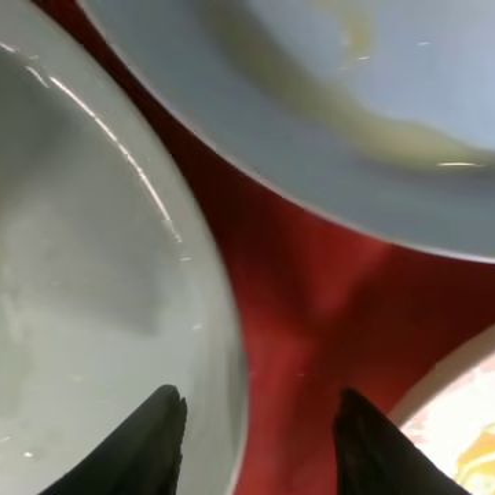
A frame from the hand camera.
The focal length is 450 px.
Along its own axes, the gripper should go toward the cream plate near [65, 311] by 5 cm left and 1 cm up.
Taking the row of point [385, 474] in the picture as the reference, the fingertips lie above it.
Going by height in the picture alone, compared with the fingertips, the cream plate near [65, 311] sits higher.
